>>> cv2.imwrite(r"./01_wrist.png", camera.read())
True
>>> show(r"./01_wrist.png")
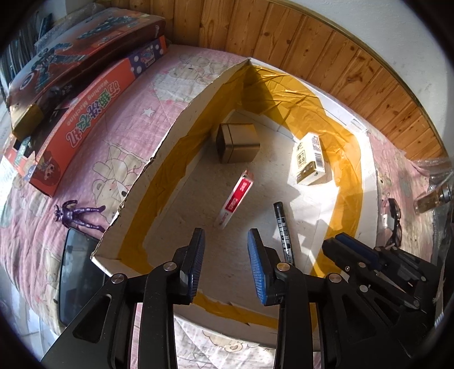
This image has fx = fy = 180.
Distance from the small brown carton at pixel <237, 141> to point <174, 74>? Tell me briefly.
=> Roughly 269 millimeters in a straight line.
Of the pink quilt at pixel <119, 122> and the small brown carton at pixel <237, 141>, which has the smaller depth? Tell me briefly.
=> The small brown carton, it seems.
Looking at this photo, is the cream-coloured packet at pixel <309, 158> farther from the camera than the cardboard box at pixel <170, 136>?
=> yes
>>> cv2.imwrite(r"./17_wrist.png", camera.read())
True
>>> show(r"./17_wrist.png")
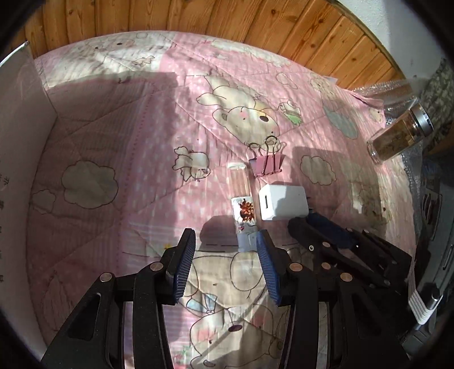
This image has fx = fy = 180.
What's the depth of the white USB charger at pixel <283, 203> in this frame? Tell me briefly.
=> Roughly 148 millimeters.
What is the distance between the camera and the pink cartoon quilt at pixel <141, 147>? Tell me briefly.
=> The depth is 149 millimeters.
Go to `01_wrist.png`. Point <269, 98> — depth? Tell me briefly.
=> 258 millimeters or so.
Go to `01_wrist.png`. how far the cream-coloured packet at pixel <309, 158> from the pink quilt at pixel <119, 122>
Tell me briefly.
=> Roughly 337 millimeters in a straight line.
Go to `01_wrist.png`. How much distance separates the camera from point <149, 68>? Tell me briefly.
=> Around 341 millimeters.
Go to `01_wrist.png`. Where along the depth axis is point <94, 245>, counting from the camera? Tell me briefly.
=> The depth is 181 millimeters.
